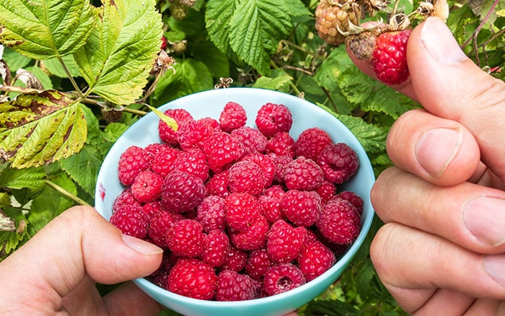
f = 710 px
Tell me the depth offset from point (502, 167) to the small green leaflet at pixel (165, 118). Use cm. Roughly is fine. Just the number.
5
Please give distance of the ripe red raspberry at pixel (391, 57) from the small green leaflet at pixel (165, 118). Use cm. Roughly is fine. Just the number.
11
Depth of the berry stem at pixel (66, 193) from the viewer? Use cm. Roughly is fine. Just the number.
37
